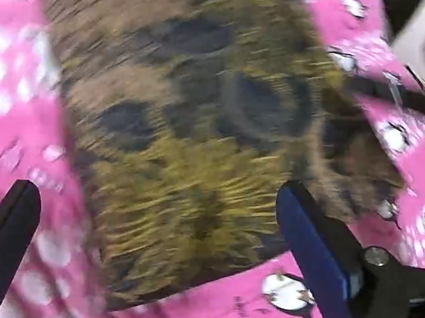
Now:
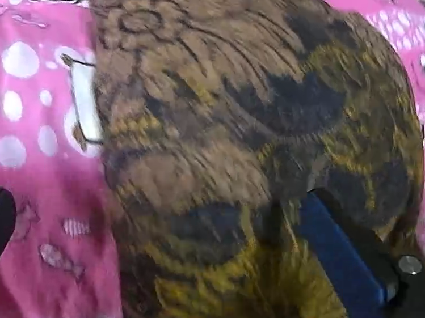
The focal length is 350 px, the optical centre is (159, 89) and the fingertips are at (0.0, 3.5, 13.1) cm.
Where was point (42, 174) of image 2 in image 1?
[24, 115]
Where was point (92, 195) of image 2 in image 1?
[62, 125]
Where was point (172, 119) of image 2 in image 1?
[108, 62]
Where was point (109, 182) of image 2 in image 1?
[73, 113]
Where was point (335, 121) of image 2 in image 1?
[230, 45]
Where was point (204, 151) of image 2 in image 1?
[132, 78]
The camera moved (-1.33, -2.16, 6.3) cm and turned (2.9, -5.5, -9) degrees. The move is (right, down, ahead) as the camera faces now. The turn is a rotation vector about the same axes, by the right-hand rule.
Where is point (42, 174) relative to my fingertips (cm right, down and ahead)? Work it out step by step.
Match in image 1: (24, 115)
Lens distortion: too large to triangulate
Estimated depth ≈ 14.0 cm
Right of the camera ≈ -5.0 cm
Down from the camera ≈ 3.7 cm
Offset = (right, down, depth) − fingertips = (-5.0, 3.7, 14.0) − (0.0, 3.5, 13.1) = (-5.0, 0.2, 0.9) cm
Would the fingertips close on that exact spot? maybe
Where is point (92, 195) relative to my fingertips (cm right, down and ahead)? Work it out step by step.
Match in image 1: (62, 125)
Lens distortion: small
With the camera's turn undone = (62, 125) rotated by (-2.9, 5.5, 9) degrees = (91, 129)
Shift in y = 129 − 195 = -66 px
Pixels from centre = 129 − 89 = 40 px
Depth = (focal length × move down − pixels from centre × move ahead) / shift = (350 × (-2.16) − 40 × 6.3) / (-66) = (-756 − 252) / (-66) = -1008 / (-66) = 15.3 cm
Right of the camera ≈ -3.0 cm
Down from the camera ≈ 4.9 cm
Offset = (right, down, depth) − fingertips = (-3.0, 4.9, 15.3) − (0.0, 3.5, 13.1) = (-3.0, 1.4, 2.2) cm
Would the fingertips close on that exact spot? no
